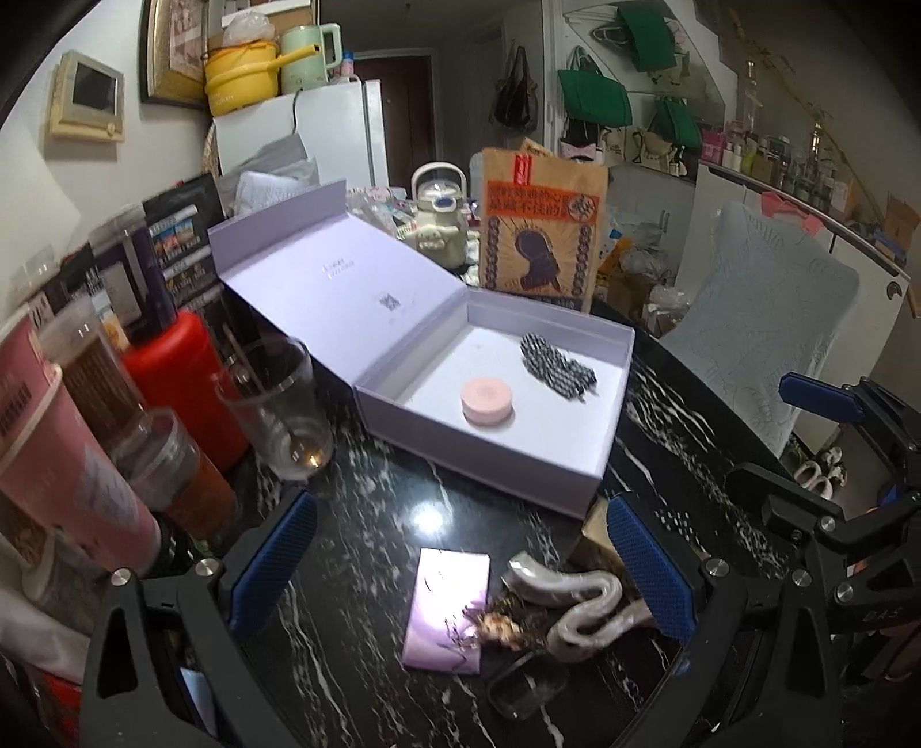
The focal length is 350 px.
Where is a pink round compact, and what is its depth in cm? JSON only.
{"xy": [487, 401], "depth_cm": 33.7}
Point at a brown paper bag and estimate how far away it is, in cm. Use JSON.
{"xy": [539, 231], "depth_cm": 39.2}
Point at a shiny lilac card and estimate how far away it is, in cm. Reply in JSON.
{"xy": [449, 610], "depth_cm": 20.3}
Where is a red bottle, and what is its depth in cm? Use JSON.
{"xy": [185, 392], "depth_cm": 23.7}
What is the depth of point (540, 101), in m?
1.52
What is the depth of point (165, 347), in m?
0.22
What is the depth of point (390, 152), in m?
3.13
